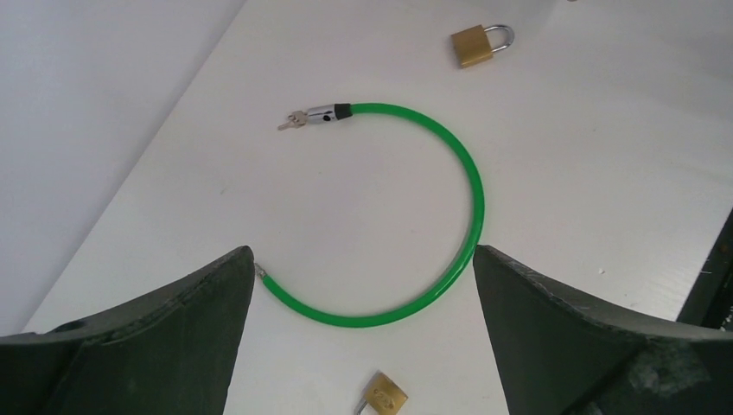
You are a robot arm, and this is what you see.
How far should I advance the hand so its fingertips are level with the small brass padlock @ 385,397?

~1.2 centimeters.

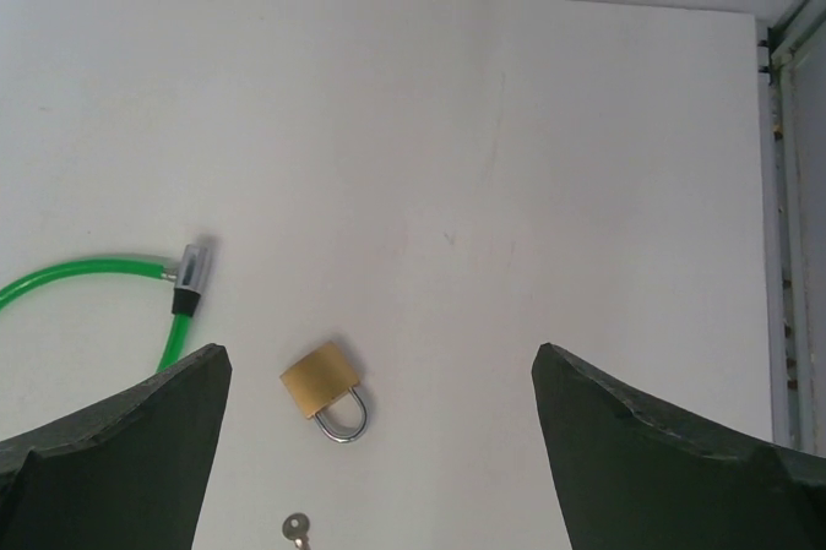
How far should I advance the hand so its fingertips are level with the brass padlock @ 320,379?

~11.8 centimeters.

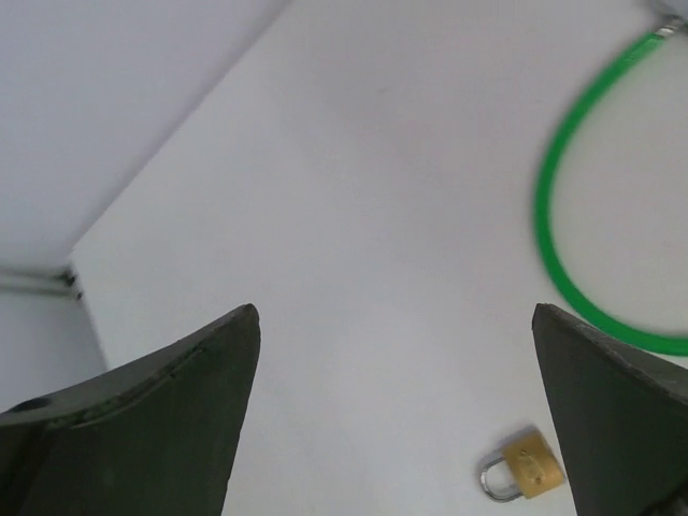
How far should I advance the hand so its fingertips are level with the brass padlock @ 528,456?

~1.6 centimeters.

